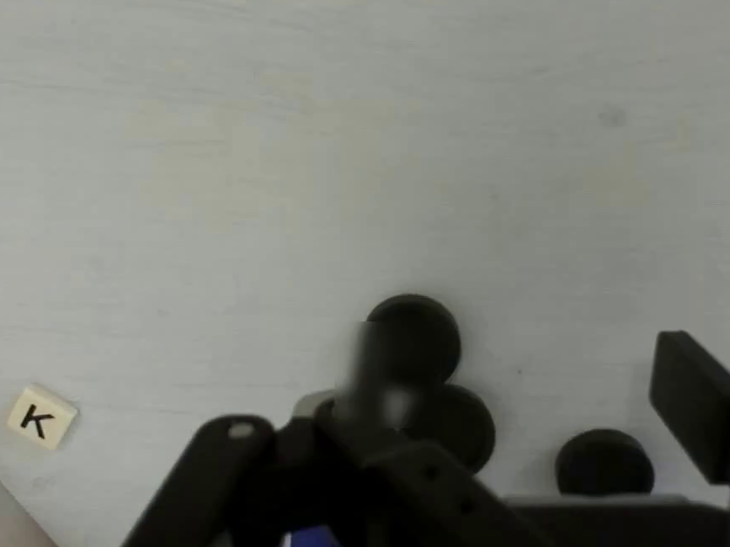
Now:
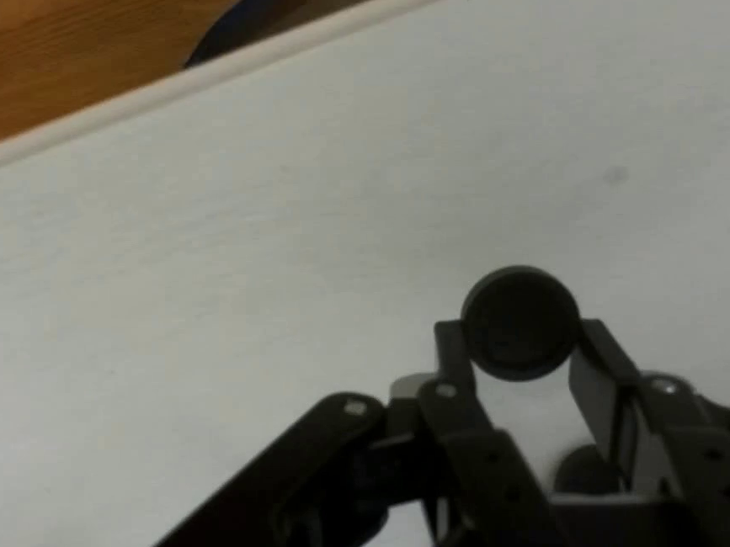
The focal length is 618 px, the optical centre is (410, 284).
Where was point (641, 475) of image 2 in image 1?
on the gripper
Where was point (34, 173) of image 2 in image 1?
out of view
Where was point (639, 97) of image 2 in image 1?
[669, 32]
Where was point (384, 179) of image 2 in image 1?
[363, 8]
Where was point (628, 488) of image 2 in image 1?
on the gripper
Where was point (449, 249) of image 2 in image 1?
[403, 119]
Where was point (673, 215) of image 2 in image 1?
[651, 183]
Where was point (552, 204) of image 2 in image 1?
[531, 115]
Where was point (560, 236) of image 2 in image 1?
[525, 155]
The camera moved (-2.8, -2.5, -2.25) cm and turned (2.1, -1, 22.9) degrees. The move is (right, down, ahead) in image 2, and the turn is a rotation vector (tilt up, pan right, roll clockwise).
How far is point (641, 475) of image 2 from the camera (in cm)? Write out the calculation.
In image 1: it moves with the camera, so can't triangulate
Depth by eye ≈ 11.7 cm
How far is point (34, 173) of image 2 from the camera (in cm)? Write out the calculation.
In image 1: out of view, so can't triangulate
Depth by eye ≈ 18.3 cm
